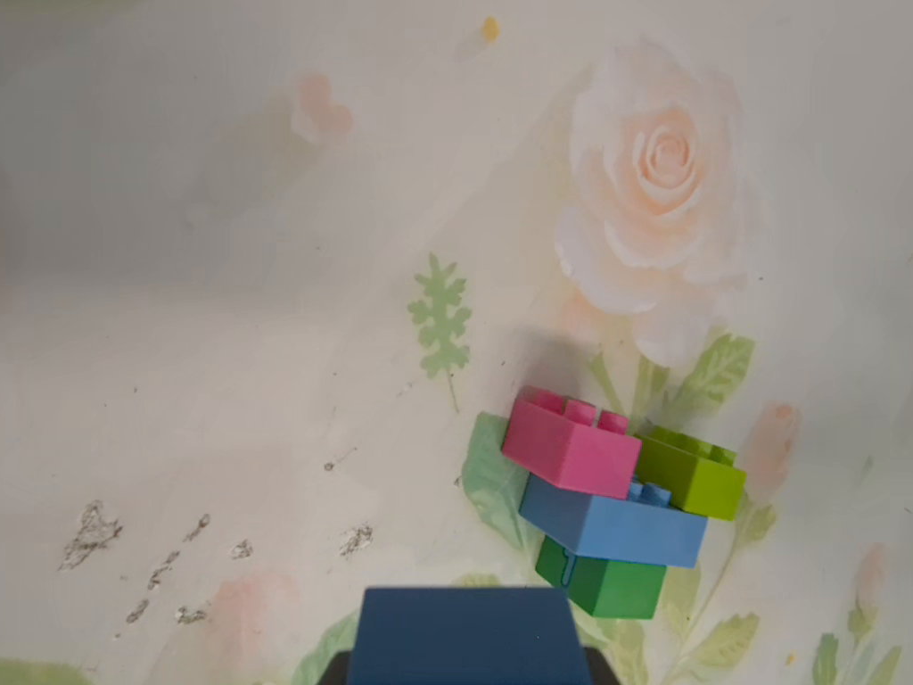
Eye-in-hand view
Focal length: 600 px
1. If the camera fired its flash, would the dark blue brick seen at <469, 681> catch less of that light than the pink brick seen at <576, 447>?
no
2. With a gradient filter shading the upper part of the frame, which of the dark blue brick seen at <469, 681> or the pink brick seen at <576, 447> receives heavier shading?
the pink brick
3. If the picture were flipped upside down, would the dark blue brick seen at <469, 681> be below the pink brick seen at <576, 447>?
no
